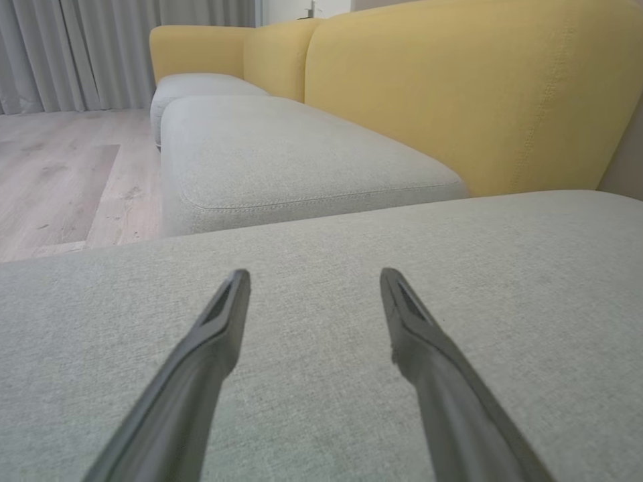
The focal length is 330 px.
Estimate depth: point <518, 42>. 58.8 cm
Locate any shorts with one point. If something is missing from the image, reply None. None
does the yellow backrest at <463, 87> exceed 150 cm in distance from the camera
Return a boolean. If something is missing from the image, reply None. False
